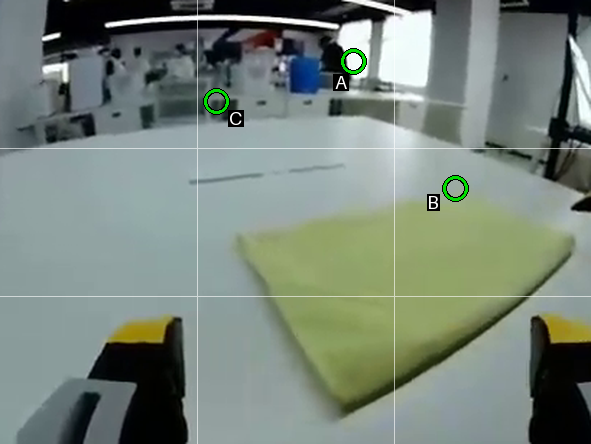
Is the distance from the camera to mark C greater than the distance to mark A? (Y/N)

N

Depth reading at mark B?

48 cm

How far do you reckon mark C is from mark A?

462 cm

